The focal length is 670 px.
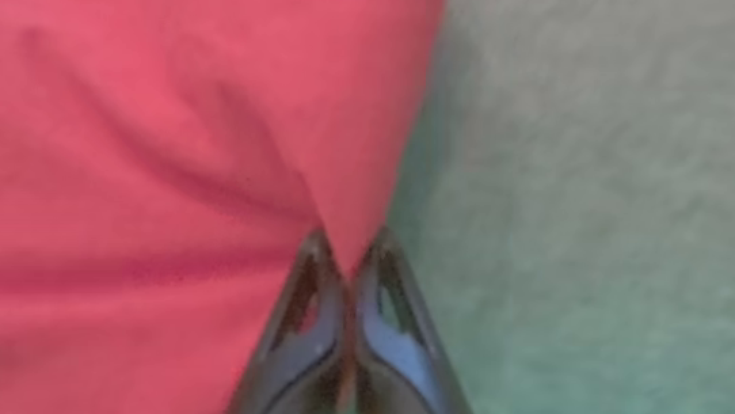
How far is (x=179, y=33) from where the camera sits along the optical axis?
0.415ft

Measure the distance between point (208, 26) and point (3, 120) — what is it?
0.149ft

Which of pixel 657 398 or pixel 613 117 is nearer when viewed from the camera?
pixel 657 398

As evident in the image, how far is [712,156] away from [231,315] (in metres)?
0.093

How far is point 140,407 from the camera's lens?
109mm

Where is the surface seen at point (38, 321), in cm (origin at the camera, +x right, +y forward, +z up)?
(-5.8, 11.5, -2.0)

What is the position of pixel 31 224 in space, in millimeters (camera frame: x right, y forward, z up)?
(-62, 121, -3)

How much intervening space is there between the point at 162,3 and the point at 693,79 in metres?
0.107

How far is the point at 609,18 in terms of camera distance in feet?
0.469

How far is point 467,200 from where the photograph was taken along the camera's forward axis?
131 millimetres

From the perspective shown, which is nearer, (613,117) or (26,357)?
(26,357)

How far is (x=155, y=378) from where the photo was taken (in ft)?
0.362

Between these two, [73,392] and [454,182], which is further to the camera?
[454,182]

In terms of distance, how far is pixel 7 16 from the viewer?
0.138 meters

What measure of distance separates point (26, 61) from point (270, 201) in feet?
0.202

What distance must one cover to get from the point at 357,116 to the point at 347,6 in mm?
21

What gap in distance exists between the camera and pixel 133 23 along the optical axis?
0.449 ft

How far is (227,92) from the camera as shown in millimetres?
117

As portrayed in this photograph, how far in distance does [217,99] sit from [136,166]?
2.1 centimetres

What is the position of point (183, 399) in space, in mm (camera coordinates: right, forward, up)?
(-30, 108, -31)

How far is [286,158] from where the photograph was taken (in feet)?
0.352
